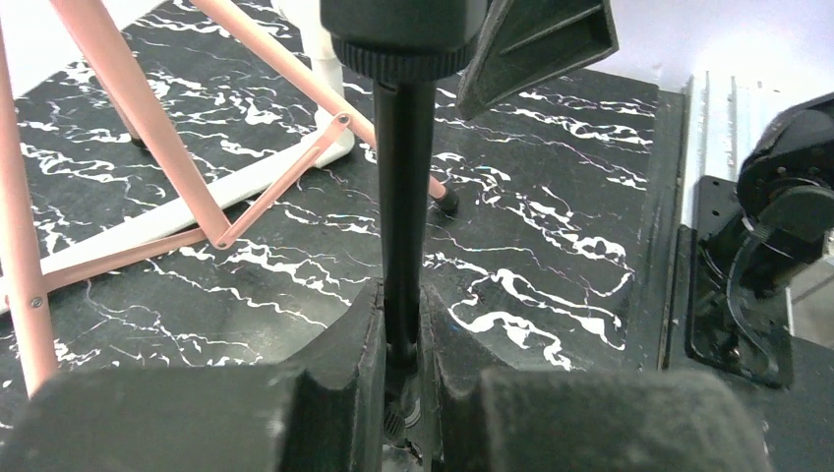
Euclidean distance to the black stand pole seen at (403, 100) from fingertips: 90 millimetres.
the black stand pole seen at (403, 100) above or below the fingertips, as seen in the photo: Above.
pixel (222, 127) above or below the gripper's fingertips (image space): Above.
